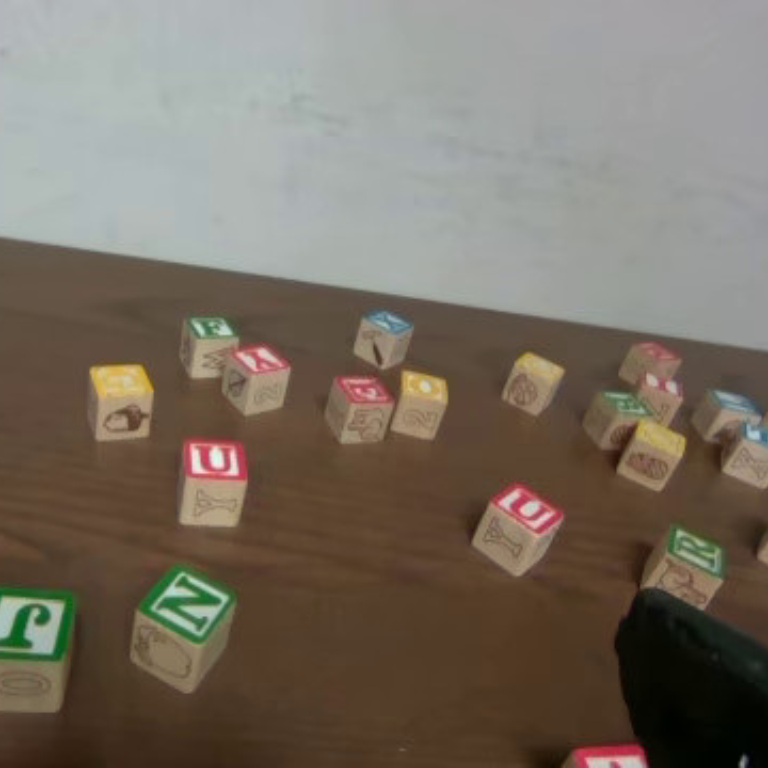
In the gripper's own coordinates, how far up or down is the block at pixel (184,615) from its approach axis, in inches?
down: 5 inches
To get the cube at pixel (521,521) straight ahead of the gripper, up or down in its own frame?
down
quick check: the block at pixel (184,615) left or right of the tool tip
left
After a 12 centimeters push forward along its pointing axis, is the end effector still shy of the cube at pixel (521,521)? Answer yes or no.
yes
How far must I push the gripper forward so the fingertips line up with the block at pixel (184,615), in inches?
5 inches
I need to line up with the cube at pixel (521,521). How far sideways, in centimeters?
right: 12 centimeters
